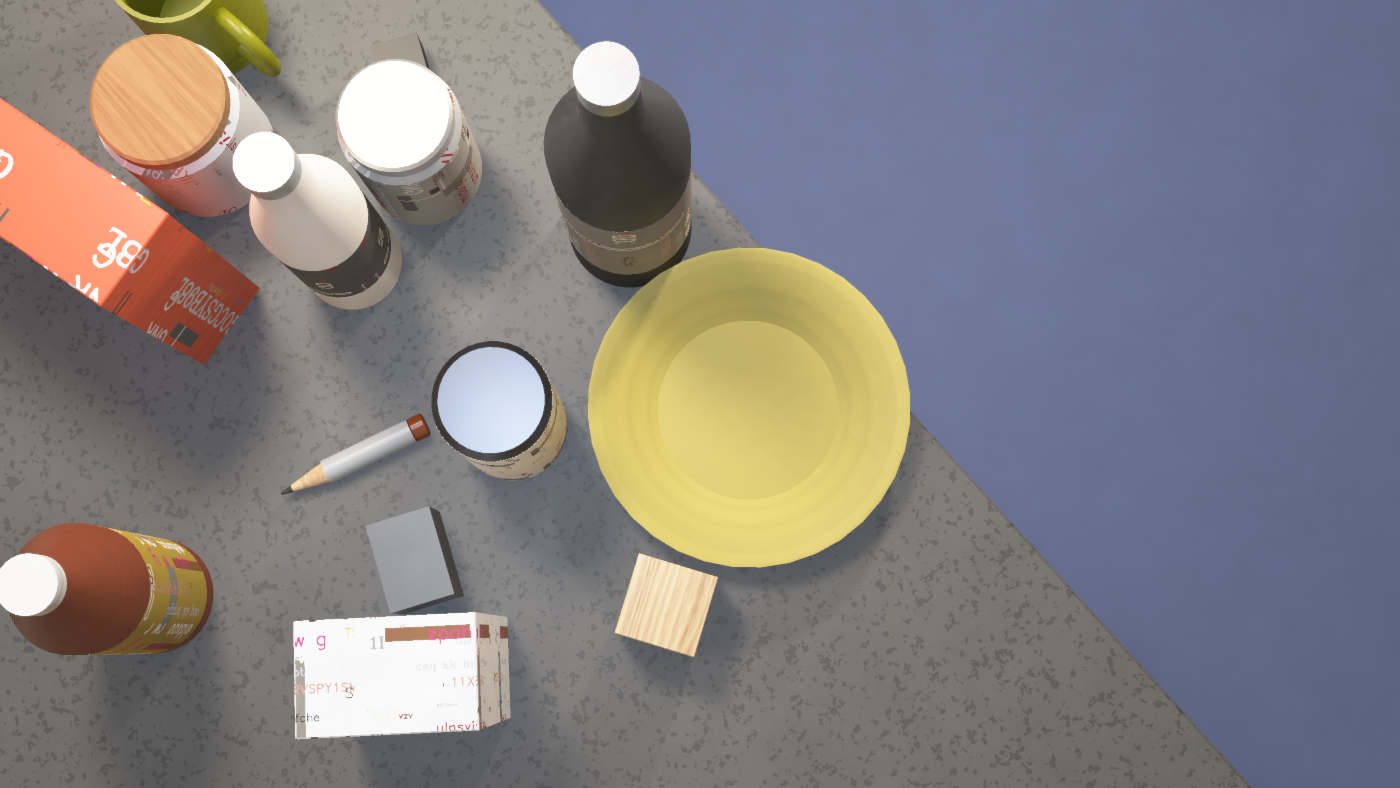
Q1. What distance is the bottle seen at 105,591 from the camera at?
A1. 907 millimetres

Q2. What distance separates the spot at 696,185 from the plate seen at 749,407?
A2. 143 millimetres

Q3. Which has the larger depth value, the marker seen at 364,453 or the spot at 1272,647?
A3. the spot at 1272,647

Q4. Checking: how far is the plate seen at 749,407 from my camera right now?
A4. 1085 millimetres

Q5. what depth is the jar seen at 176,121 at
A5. 994 millimetres

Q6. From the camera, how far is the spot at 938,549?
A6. 1077 millimetres

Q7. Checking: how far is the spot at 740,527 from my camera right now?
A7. 1067 millimetres

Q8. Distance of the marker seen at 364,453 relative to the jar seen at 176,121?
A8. 221 millimetres

